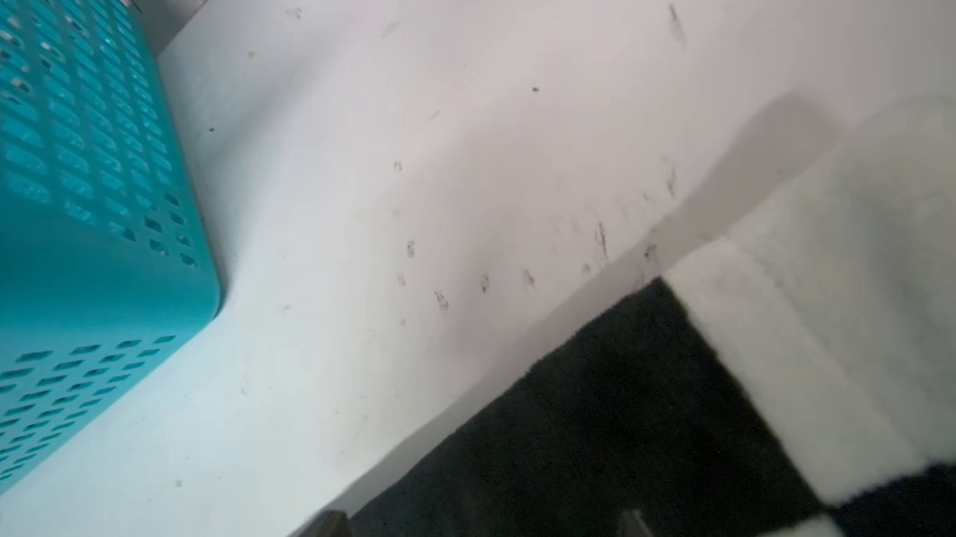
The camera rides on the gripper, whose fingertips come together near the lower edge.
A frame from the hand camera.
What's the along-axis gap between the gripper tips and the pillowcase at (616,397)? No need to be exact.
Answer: I'd say 3 centimeters.
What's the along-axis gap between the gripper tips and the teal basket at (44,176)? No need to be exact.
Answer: I'd say 6 centimeters.
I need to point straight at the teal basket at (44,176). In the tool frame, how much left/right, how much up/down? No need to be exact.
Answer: You'd move 14 centimeters left and 7 centimeters up.
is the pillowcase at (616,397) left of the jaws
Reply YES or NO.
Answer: NO
